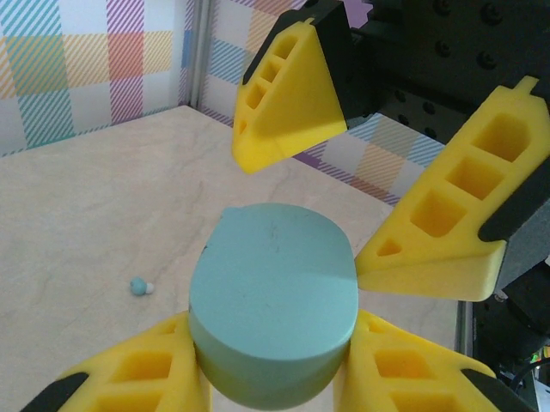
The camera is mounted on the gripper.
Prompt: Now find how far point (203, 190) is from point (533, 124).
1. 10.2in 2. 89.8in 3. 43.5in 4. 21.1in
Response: 4. 21.1in

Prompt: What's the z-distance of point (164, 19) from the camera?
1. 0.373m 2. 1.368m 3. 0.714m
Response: 3. 0.714m

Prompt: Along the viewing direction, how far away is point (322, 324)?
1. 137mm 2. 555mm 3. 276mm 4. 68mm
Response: 4. 68mm

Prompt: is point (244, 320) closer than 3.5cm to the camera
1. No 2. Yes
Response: 1. No

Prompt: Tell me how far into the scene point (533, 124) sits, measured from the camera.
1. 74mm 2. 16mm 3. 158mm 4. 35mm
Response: 1. 74mm

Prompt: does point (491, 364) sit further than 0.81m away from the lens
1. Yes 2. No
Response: 2. No

